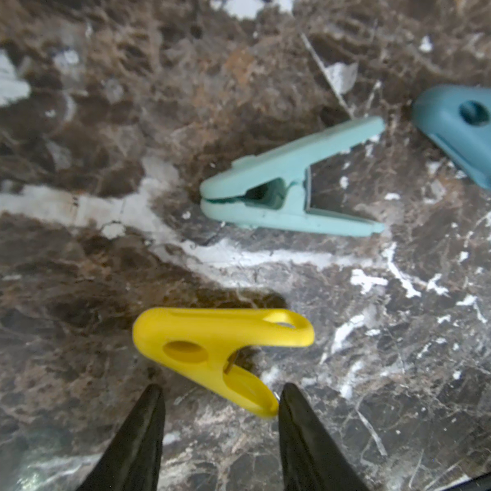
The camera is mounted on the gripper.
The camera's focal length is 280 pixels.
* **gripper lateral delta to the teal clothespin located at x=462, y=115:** 8 centimeters right.
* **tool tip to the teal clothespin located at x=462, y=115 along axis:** 4 centimeters.
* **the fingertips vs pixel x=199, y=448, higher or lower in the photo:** Higher.
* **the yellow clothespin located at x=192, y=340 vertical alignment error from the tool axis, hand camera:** 3 centimeters up.
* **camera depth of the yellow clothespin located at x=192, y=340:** 8 centimeters.
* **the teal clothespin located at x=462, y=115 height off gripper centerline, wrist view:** 8 centimeters up.
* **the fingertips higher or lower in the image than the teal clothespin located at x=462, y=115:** Lower.
